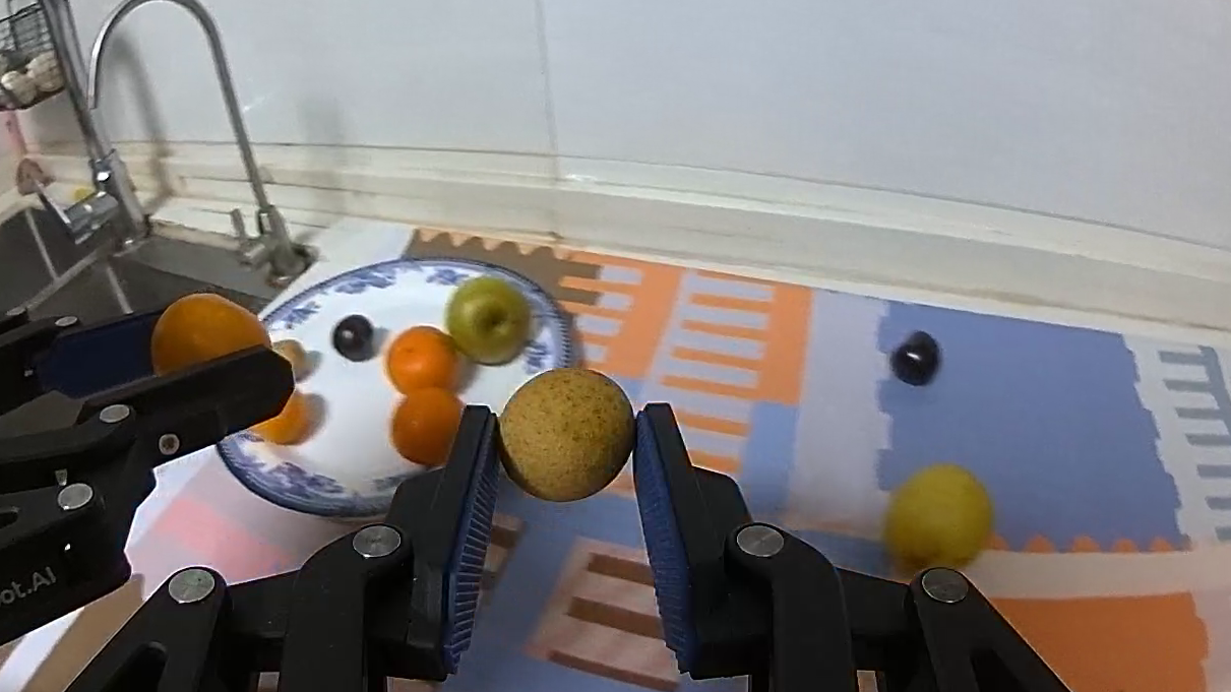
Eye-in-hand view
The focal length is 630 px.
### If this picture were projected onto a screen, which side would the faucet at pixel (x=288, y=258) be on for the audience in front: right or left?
left

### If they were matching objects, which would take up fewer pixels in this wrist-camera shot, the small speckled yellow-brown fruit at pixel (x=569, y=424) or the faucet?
the faucet

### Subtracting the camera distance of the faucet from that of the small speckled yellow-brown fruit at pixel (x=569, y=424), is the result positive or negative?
negative

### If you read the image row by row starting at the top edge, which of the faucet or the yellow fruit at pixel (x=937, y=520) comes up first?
the faucet

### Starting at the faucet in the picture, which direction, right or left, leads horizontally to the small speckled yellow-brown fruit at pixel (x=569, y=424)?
right

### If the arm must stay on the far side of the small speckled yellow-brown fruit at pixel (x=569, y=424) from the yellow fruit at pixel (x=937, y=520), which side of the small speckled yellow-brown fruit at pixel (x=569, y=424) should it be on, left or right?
left

